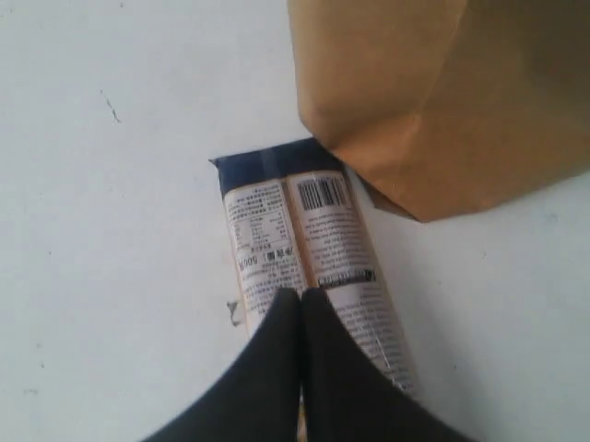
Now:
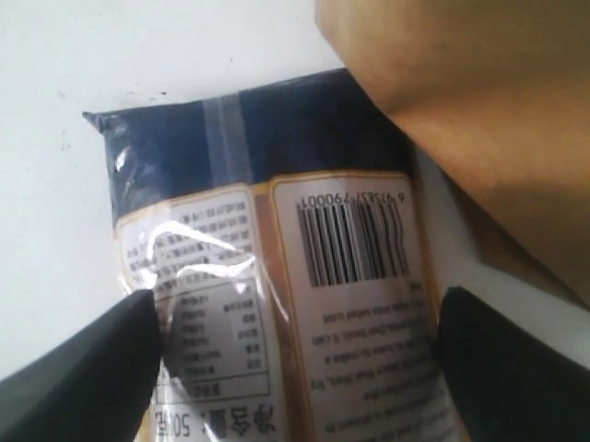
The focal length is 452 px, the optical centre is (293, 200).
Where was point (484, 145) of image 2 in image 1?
[361, 153]
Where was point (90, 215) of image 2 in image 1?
[209, 202]
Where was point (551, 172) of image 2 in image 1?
[381, 158]
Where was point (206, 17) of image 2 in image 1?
[253, 121]
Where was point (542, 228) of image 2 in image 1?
[390, 184]
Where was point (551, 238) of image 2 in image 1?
[394, 188]
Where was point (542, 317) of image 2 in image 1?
[402, 226]
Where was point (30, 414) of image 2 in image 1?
on the gripper
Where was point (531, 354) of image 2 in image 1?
on the gripper
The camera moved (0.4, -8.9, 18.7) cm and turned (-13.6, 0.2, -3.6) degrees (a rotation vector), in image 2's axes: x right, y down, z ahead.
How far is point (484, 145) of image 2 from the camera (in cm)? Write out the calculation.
Match in image 1: (361, 153)
Lens distortion: small
Corrected for the turn = (361, 153) rotated by (13.6, -0.2, 3.6) degrees = (369, 44)
Parallax in x = 369 - 484 = -115 px
Pixels from centre = 369 - 293 = 76 px
Depth = (focal length · move right - pixels from centre · move ahead) / parallax = (452 · 0.4 - 76 · 18.7) / (-115) = (180.8 - 1421.2) / (-115) = -1240.4 / (-115) = 10.8 cm
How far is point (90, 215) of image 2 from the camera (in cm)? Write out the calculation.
Match in image 1: (209, 202)
Lens distortion: small
Corrected for the turn = (209, 202) rotated by (13.6, -0.2, 3.6) degrees = (208, 87)
Parallax in y = 87 - 215 = -128 px
Pixels from centre = 87 - 200 = -113 px
Depth = (focal length · move down - pixels from centre · move ahead) / parallax = (452 · (-8.9) - (-113) · 18.7) / (-128) = (-4022.8 - (-2113.1)) / (-128) = -1909.7 / (-128) = 14.9 cm
